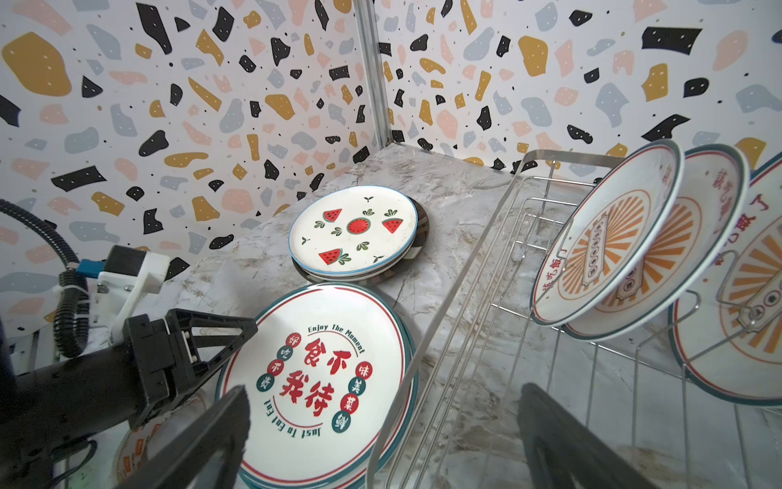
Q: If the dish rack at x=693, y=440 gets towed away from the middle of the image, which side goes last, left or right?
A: Left.
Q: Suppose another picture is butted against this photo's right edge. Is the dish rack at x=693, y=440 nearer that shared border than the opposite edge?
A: Yes.
